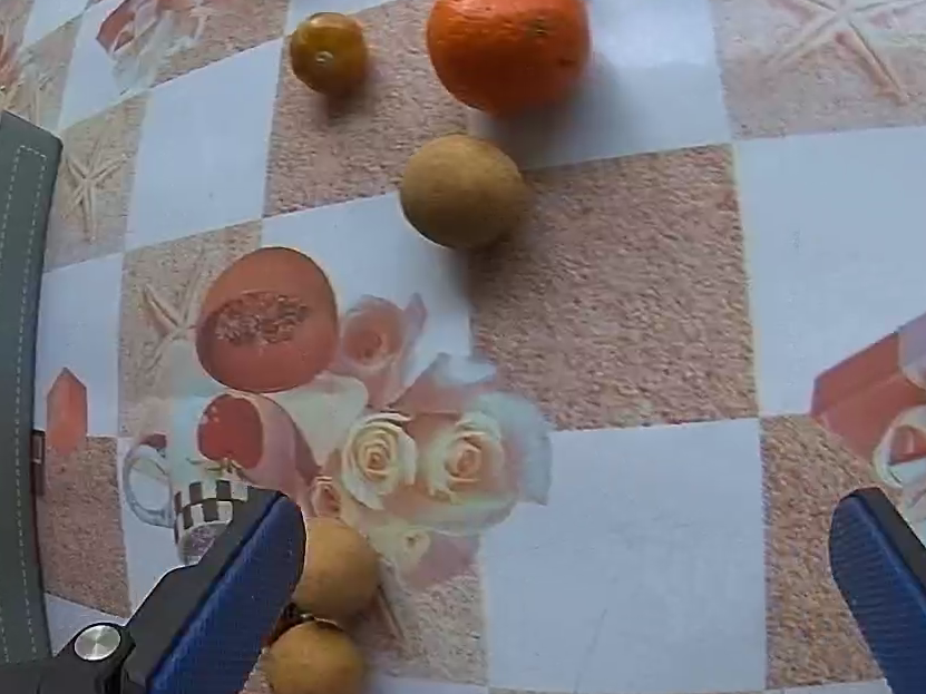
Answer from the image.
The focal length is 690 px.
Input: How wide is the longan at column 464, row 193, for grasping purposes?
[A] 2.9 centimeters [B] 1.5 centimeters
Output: [A]
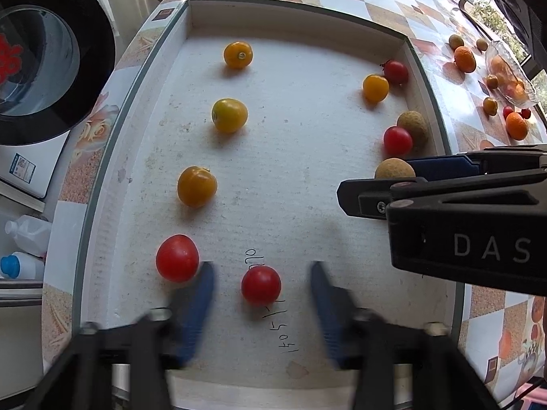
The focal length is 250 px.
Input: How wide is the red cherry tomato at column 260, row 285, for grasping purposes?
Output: 2.0 centimeters
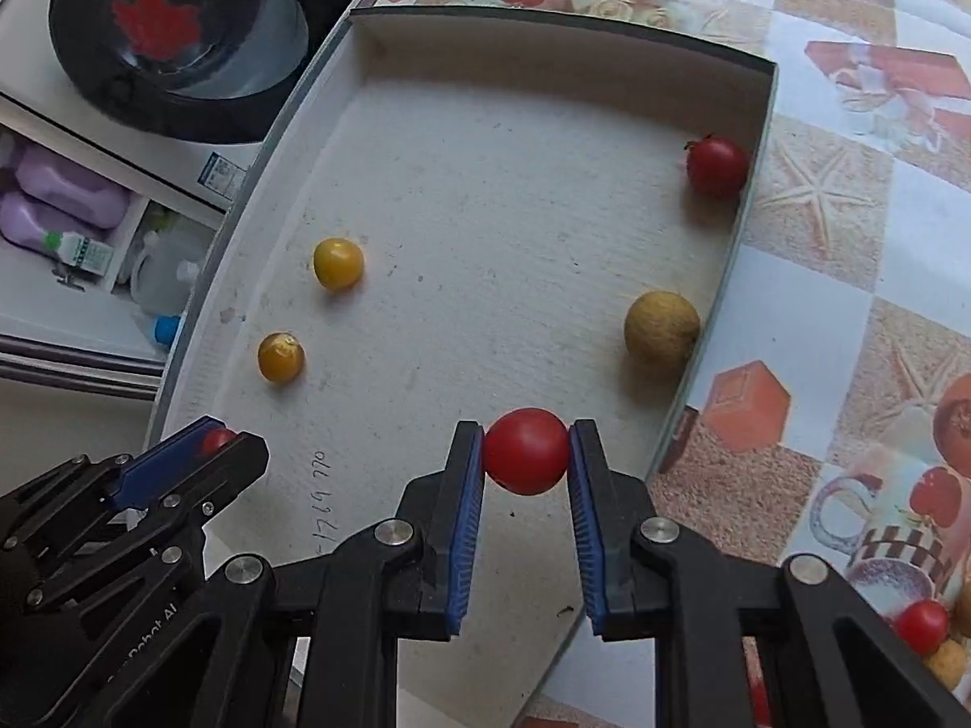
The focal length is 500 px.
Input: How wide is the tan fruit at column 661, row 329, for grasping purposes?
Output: 2.3 centimeters
